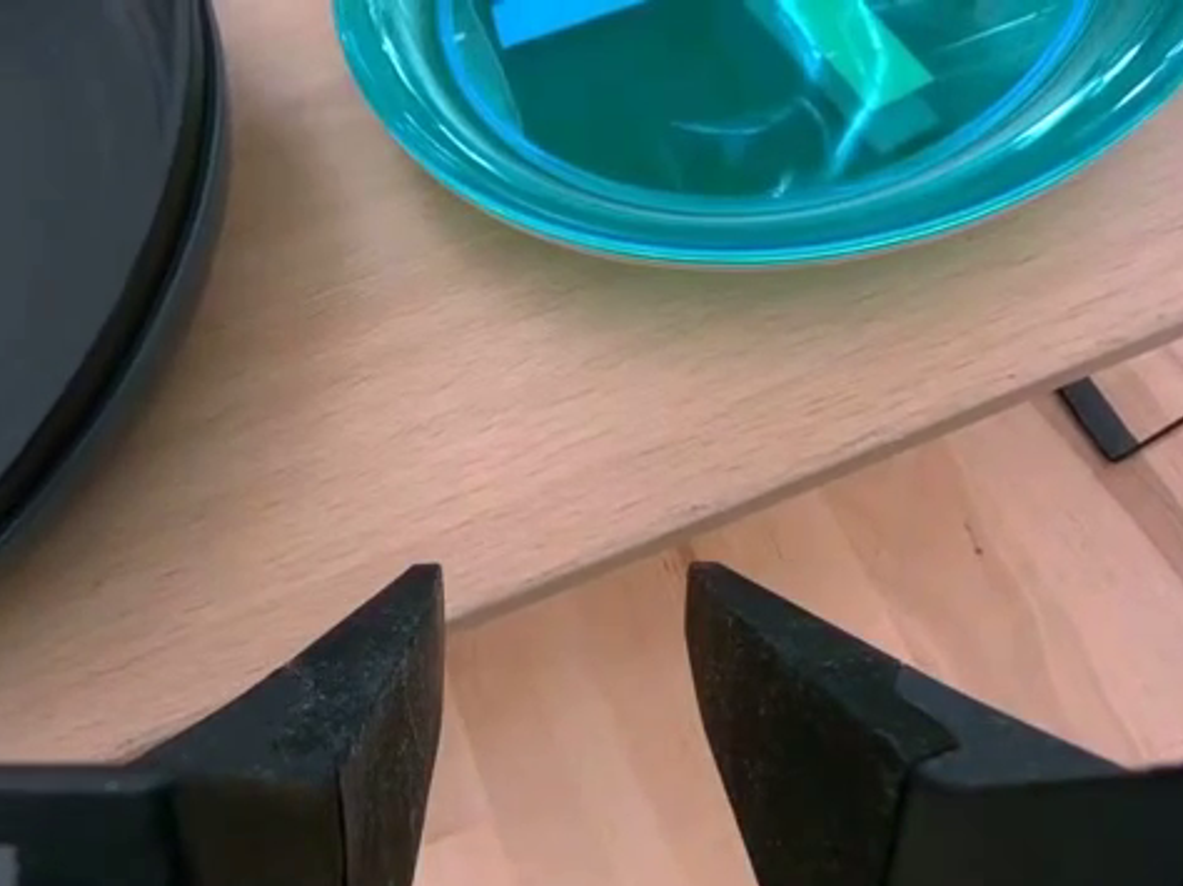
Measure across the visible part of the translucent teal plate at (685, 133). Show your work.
Real span ≈ 11.4 cm
Edge pixels: (393, 133), (1124, 133)
Span in pixels = 1124 - 393 = 731 px
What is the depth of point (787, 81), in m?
0.15
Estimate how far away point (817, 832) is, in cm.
7.3
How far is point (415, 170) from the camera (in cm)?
16.2
